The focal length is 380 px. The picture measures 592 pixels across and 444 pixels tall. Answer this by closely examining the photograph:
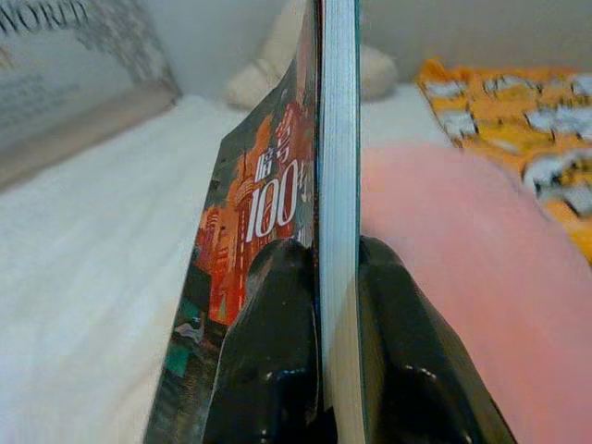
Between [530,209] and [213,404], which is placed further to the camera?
[530,209]

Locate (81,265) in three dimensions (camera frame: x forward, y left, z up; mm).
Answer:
(455, 256, -52)

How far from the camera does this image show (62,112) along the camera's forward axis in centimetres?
88.2

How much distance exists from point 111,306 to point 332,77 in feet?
1.207

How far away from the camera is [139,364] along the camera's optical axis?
0.315 m

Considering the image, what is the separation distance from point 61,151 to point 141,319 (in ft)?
2.178

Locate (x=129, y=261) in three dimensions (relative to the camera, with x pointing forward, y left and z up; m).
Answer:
(0.454, 0.197, -0.047)

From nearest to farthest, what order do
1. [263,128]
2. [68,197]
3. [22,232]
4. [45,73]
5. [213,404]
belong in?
[213,404] < [263,128] < [22,232] < [68,197] < [45,73]

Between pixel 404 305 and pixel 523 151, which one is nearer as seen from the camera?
pixel 404 305

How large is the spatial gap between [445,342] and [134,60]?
128.9 centimetres

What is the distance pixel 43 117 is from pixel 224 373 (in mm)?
981

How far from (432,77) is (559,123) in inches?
19.43

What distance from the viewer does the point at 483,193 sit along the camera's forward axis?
24.4 cm

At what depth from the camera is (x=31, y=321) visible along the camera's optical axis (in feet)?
1.229

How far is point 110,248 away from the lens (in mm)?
484

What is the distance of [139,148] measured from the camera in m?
0.845

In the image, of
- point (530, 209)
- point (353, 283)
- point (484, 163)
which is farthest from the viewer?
point (484, 163)

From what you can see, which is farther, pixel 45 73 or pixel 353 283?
pixel 45 73

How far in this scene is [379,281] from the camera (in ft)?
0.242

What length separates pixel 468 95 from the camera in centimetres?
88.4

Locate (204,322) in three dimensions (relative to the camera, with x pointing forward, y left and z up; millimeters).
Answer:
(165, 39, -44)

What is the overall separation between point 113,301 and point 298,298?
14.85 inches

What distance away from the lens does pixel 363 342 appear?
72 mm
